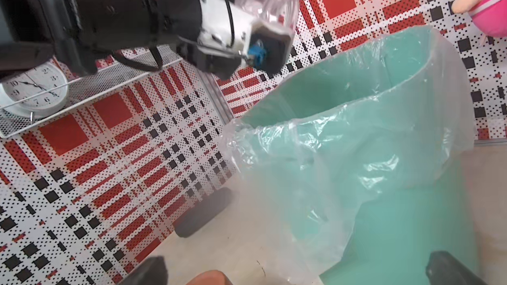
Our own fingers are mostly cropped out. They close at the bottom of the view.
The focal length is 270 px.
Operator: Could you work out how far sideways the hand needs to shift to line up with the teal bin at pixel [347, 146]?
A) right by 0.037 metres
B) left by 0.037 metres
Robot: A) right by 0.037 metres
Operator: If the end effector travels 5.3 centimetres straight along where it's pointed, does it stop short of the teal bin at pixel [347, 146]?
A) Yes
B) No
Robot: A) Yes
